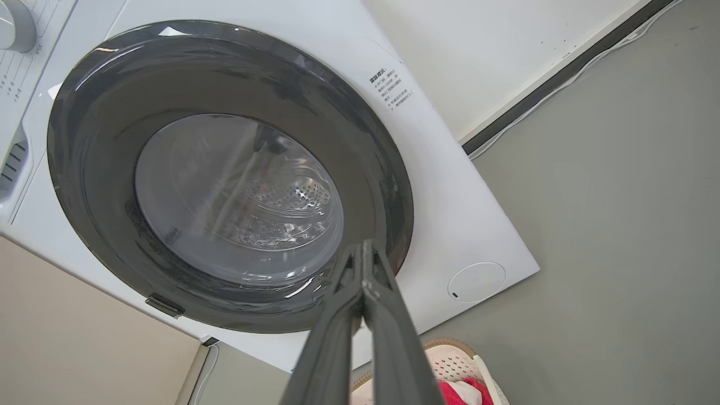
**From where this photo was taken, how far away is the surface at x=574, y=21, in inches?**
approximately 25.0 inches

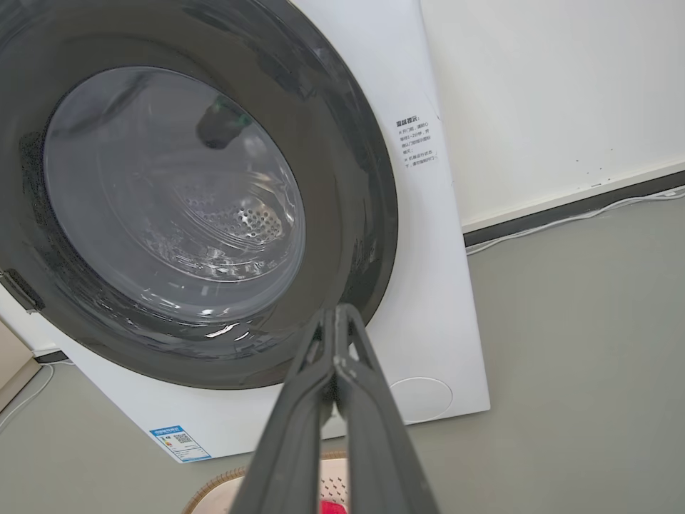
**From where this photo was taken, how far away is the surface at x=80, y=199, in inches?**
approximately 15.3 inches

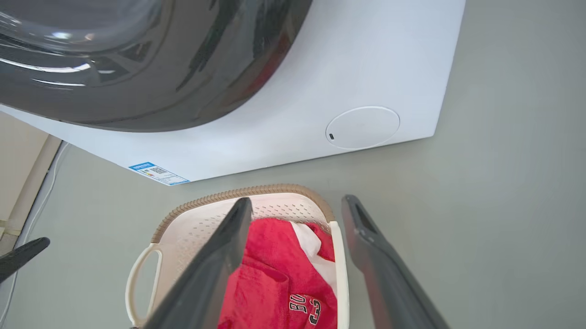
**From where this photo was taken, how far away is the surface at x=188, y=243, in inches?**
approximately 14.7 inches

